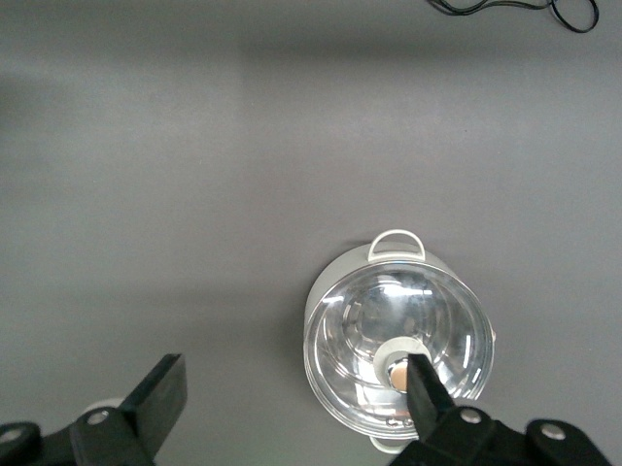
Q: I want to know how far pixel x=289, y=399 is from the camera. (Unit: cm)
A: Approx. 63.1 cm.
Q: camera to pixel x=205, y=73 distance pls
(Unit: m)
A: Approx. 0.558 m.
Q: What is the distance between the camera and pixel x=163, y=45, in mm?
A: Approx. 553 mm.
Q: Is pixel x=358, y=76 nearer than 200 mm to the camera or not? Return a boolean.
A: False
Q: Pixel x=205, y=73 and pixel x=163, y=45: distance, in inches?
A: Approx. 2.9 in.
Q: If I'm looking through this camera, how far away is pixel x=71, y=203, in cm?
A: Approx. 59.1 cm.
